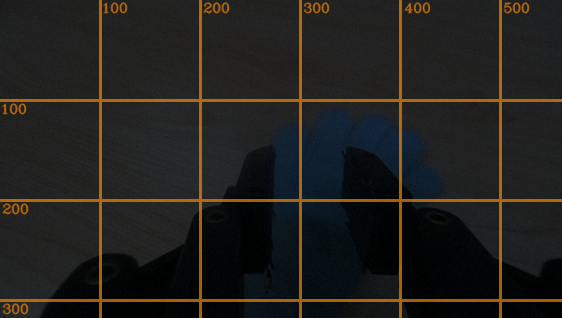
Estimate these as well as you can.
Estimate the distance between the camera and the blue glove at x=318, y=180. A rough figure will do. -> roughly 13 centimetres
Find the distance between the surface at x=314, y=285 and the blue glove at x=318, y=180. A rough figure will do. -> roughly 5 centimetres
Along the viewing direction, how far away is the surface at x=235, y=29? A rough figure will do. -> roughly 22 centimetres
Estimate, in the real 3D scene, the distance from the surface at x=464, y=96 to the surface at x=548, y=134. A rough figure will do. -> roughly 5 centimetres
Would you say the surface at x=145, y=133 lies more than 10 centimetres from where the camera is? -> yes
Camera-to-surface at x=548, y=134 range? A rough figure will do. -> roughly 16 centimetres
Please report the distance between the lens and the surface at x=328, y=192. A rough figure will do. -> roughly 13 centimetres
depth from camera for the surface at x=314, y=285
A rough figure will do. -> roughly 9 centimetres
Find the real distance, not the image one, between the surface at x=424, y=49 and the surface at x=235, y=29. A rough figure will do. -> roughly 14 centimetres
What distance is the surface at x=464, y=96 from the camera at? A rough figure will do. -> roughly 18 centimetres
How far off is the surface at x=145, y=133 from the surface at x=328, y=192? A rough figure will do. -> roughly 12 centimetres
